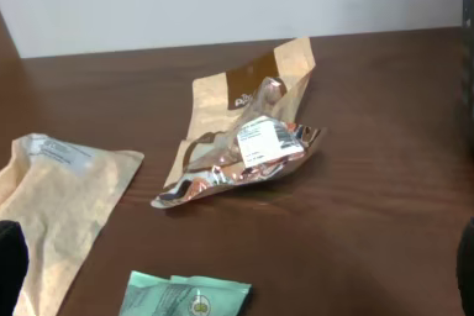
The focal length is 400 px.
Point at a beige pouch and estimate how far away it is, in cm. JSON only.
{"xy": [56, 190], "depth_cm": 34.8}
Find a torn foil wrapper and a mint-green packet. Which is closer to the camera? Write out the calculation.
Torn foil wrapper: pixel (245, 156), depth ≈ 33.1 cm
Mint-green packet: pixel (182, 300), depth ≈ 23.2 cm
Comparison: 23.2 < 33.1
Closer: mint-green packet
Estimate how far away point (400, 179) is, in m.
0.335
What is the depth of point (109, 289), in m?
0.292
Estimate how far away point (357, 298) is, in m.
0.255
